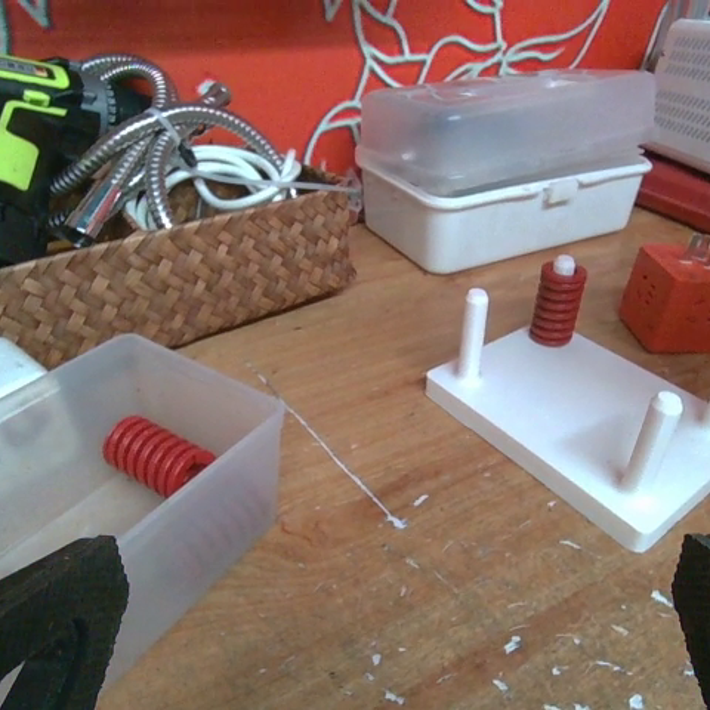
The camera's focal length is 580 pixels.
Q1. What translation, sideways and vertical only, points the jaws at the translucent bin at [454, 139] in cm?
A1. 4.2 centimetres right, 3.4 centimetres up

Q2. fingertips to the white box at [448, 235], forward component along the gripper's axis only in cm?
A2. 41.0 centimetres

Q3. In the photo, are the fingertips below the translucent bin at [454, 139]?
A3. Yes

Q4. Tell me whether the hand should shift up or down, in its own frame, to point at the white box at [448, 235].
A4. Down

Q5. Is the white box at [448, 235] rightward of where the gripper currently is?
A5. Yes

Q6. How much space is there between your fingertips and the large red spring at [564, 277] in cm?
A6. 30.5 centimetres

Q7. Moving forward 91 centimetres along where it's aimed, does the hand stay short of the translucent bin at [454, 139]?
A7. No

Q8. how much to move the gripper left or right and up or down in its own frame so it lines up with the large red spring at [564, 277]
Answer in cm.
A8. 10.4 centimetres right, 3.8 centimetres down

